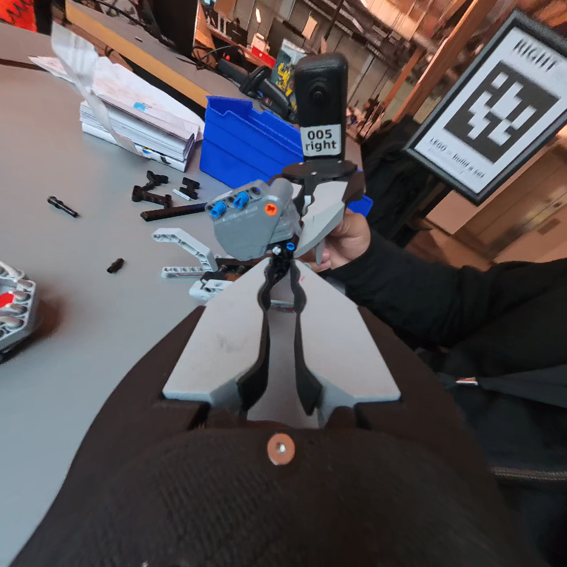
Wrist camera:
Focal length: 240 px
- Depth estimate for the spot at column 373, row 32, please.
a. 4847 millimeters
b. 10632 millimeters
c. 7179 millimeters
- a.
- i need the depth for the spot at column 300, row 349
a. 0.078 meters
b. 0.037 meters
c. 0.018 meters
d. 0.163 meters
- a.
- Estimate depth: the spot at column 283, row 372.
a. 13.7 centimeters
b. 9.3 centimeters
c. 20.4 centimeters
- c.
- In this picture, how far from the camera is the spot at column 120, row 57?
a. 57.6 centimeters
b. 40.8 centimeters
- a.
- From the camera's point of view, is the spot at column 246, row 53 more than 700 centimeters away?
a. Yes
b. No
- b.
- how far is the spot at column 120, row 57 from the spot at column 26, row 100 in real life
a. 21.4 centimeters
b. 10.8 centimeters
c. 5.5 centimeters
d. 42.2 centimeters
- d.
